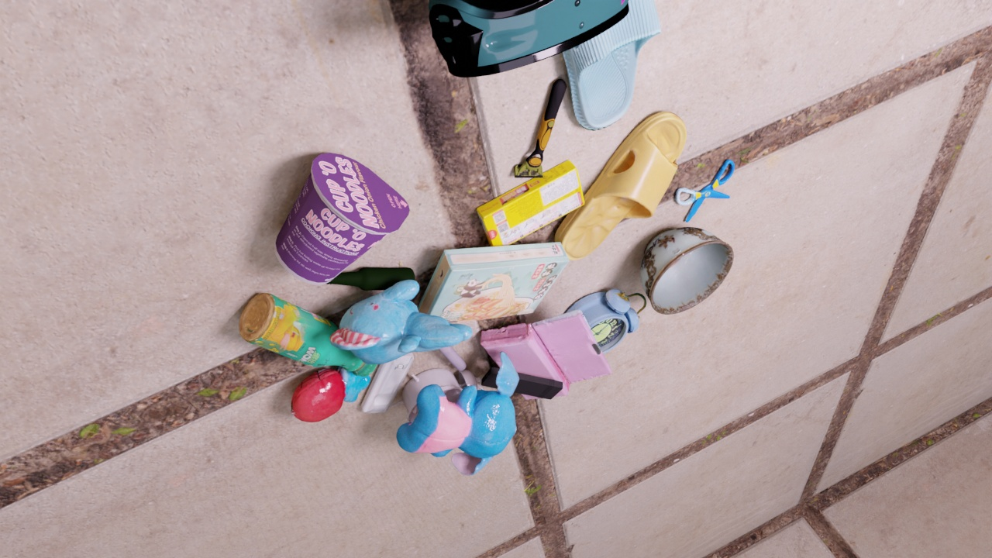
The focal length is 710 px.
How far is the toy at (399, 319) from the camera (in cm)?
95.7
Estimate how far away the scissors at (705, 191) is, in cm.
117.2
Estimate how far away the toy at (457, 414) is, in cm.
114.5
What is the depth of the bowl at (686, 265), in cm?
119.7
